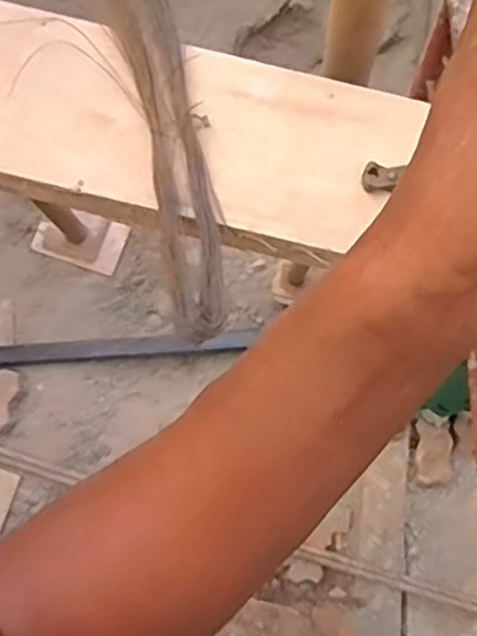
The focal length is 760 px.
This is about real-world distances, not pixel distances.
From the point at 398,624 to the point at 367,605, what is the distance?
116mm

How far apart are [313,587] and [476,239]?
251.2cm

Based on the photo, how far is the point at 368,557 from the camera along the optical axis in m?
2.56

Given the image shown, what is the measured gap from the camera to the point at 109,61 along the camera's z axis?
78.5 centimetres

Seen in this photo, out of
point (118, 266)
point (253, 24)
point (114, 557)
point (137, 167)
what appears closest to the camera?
point (114, 557)

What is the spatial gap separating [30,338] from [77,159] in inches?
84.42

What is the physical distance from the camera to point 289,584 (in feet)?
8.30

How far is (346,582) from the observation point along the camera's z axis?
2544 mm

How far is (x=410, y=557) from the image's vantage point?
2.56 meters

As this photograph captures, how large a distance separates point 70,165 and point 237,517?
1.881 ft

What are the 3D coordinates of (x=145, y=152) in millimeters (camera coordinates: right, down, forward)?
(-95, -168, 768)

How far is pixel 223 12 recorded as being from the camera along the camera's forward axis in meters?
2.45

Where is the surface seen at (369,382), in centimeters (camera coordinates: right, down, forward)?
(4.2, 2.0, 24.1)

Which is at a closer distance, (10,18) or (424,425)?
(10,18)

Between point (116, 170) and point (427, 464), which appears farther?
point (427, 464)

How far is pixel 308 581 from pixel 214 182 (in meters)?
2.06

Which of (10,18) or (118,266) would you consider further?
(118,266)

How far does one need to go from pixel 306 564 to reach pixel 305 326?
2.44 m

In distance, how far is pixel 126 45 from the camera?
0.79m

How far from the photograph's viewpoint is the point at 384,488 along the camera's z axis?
257.4cm

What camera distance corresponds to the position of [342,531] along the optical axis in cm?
257.3

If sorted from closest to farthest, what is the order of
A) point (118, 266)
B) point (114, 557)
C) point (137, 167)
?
point (114, 557)
point (137, 167)
point (118, 266)

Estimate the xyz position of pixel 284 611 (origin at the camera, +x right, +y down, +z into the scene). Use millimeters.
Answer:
(150, 943, 2518)
